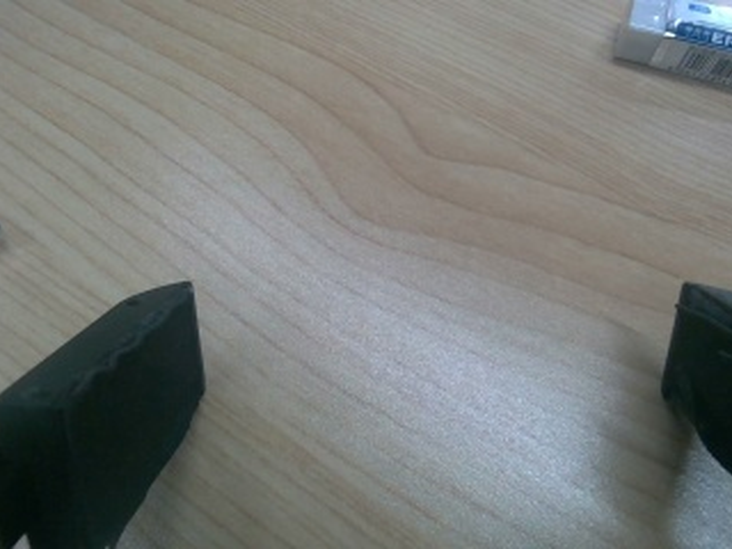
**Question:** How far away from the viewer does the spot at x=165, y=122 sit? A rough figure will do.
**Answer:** Approx. 0.13 m

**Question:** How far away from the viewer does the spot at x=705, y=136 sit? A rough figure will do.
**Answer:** Approx. 0.12 m

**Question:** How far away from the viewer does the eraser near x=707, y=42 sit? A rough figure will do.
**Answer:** Approx. 0.12 m

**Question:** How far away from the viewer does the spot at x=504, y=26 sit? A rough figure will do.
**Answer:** Approx. 0.14 m

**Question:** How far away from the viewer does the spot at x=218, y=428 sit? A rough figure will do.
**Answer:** Approx. 0.10 m

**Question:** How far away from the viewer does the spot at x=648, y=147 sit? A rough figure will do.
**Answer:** Approx. 0.12 m

